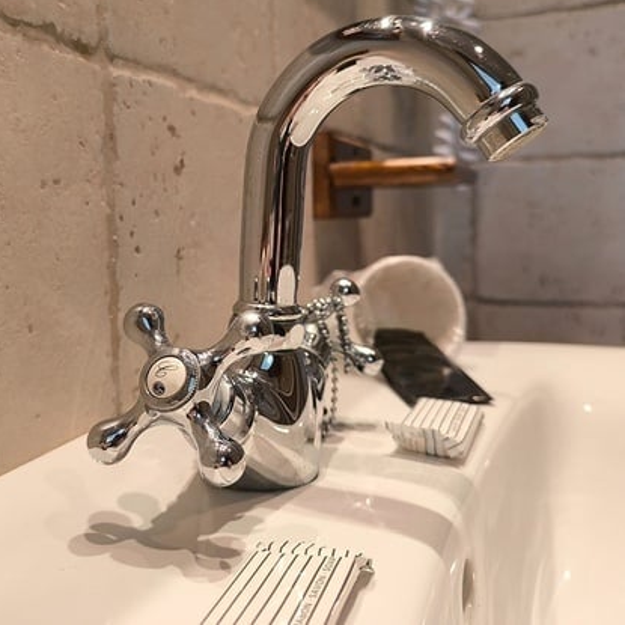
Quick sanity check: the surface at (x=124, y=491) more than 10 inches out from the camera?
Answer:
Yes
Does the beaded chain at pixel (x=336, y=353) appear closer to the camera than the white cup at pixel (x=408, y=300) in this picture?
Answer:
Yes
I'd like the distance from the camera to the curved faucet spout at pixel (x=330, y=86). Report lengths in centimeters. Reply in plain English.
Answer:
In camera coordinates, the curved faucet spout at pixel (x=330, y=86) has a depth of 48.7 centimeters.
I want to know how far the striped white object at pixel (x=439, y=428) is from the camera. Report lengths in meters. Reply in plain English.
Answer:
Measured from the camera, the striped white object at pixel (x=439, y=428) is 0.532 meters away.
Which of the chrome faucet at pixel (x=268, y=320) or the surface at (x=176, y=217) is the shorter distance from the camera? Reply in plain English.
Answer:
Checking the chrome faucet at pixel (x=268, y=320) against the surface at (x=176, y=217), the one with less depth is the chrome faucet at pixel (x=268, y=320).
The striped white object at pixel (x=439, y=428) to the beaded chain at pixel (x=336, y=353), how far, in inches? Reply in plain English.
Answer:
Measured point to point, the striped white object at pixel (x=439, y=428) and the beaded chain at pixel (x=336, y=353) are 2.6 inches apart.
